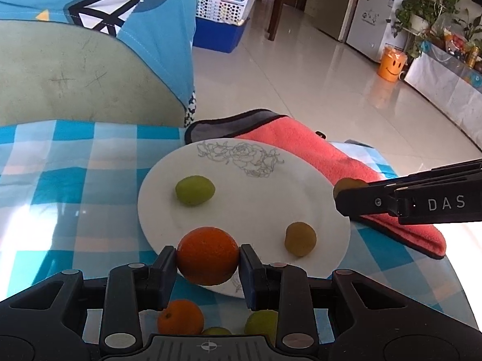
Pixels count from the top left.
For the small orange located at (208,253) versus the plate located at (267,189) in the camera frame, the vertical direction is down.
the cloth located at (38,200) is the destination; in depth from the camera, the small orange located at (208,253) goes farther
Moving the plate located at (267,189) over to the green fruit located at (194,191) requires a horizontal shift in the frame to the left.
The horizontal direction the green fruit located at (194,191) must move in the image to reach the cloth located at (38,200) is left.
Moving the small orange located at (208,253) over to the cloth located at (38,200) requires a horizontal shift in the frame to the left.
